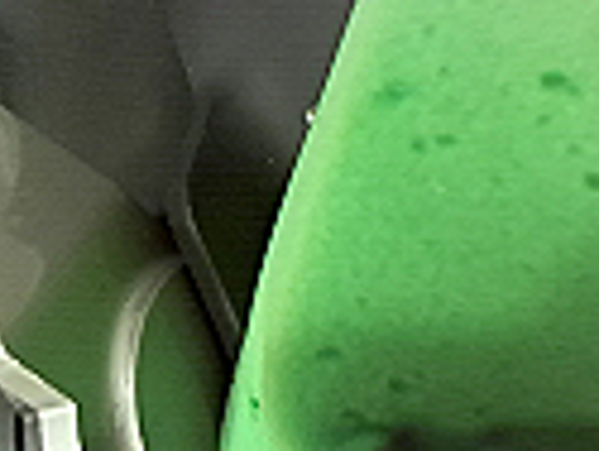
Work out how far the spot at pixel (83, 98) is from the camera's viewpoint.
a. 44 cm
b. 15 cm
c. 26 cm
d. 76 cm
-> c
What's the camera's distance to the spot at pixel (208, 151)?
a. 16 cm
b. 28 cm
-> a
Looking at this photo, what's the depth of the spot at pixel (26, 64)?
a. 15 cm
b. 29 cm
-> b
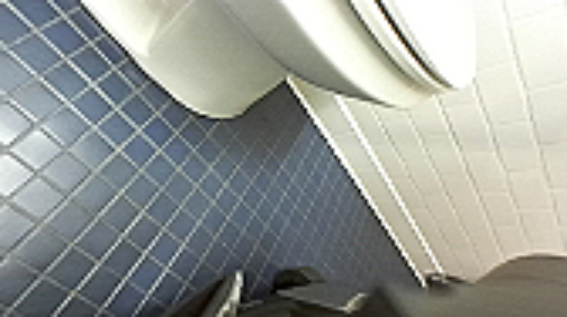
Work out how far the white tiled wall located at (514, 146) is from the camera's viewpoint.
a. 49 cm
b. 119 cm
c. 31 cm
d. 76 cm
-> d
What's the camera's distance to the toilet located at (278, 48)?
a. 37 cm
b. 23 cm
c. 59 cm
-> a
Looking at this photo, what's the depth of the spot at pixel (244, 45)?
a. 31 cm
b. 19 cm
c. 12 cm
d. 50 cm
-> d
